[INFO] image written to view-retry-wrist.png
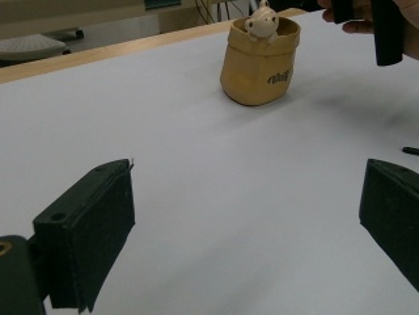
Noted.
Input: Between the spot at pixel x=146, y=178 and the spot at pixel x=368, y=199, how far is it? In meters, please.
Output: 0.181 m
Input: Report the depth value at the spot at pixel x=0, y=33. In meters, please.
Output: 1.183 m
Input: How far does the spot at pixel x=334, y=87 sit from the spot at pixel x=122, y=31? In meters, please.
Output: 2.184 m
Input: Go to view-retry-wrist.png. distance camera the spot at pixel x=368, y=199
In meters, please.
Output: 0.095 m
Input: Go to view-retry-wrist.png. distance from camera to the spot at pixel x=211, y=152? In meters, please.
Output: 0.267 m
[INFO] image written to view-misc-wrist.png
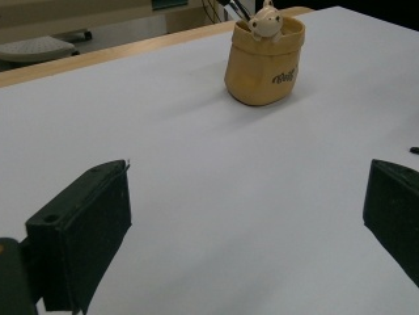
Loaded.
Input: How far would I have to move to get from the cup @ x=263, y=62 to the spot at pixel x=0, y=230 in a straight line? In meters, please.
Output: 0.266 m
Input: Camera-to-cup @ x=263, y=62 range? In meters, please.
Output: 0.288 m
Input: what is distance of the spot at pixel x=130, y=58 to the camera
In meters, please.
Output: 0.418 m
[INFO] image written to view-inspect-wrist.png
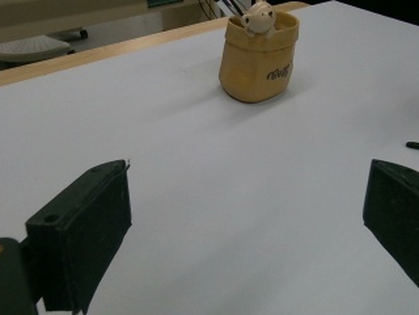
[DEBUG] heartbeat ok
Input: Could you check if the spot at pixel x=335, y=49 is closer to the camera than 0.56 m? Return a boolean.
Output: True
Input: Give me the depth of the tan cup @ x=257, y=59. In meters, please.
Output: 0.285 m
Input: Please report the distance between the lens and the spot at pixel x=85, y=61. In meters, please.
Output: 0.436 m
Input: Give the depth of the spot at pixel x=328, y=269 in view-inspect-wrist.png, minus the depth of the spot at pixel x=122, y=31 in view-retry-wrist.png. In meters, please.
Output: -2.007 m
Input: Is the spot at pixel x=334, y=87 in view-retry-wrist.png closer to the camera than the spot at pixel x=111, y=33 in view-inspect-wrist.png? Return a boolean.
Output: True
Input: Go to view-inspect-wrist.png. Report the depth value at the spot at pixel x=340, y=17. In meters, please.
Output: 0.540 m
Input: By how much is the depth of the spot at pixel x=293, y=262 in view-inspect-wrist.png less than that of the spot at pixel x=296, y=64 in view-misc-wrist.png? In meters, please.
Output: 0.126 m
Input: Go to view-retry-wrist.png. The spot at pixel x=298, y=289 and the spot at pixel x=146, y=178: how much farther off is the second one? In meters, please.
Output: 0.066 m
